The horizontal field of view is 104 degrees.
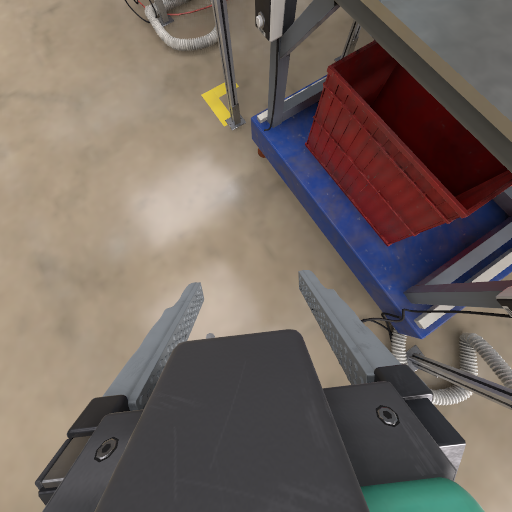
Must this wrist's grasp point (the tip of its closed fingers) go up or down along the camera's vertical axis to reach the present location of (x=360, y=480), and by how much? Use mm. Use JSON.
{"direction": "down", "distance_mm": 18}

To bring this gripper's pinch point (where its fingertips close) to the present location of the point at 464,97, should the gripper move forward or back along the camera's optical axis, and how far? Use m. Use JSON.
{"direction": "forward", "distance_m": 0.146}

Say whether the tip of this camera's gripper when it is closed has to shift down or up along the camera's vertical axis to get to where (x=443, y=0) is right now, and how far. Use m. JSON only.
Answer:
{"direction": "up", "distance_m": 0.457}

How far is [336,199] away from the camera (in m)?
0.857

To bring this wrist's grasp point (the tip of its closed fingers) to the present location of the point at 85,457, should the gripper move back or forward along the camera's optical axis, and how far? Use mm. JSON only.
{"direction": "back", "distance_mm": 121}

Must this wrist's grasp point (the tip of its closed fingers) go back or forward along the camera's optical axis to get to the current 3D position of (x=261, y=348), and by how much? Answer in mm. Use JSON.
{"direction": "back", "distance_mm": 124}

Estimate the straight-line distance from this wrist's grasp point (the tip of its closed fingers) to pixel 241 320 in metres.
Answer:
0.855

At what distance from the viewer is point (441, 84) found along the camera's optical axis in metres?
0.354

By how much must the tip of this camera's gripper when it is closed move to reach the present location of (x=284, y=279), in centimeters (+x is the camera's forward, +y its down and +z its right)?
(83.6, 9.5, 14.9)

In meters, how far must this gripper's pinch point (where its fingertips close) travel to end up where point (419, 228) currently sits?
0.727

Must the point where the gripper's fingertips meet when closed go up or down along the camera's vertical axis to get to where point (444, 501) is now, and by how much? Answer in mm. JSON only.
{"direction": "down", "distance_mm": 17}

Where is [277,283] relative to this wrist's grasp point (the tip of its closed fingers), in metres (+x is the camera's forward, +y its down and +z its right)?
(0.833, 0.115, 0.113)

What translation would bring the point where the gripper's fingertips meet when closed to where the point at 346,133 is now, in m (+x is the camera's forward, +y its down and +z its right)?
(0.517, -0.449, 0.318)

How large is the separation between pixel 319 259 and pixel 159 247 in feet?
2.766

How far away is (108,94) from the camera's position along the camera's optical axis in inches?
49.19

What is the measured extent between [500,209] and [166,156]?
1.635 metres

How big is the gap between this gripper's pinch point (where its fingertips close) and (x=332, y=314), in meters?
0.078

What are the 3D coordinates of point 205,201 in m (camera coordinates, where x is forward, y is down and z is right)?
(1.094, -0.302, -0.280)

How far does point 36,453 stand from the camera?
0.875 meters

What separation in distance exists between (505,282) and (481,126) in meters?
0.383
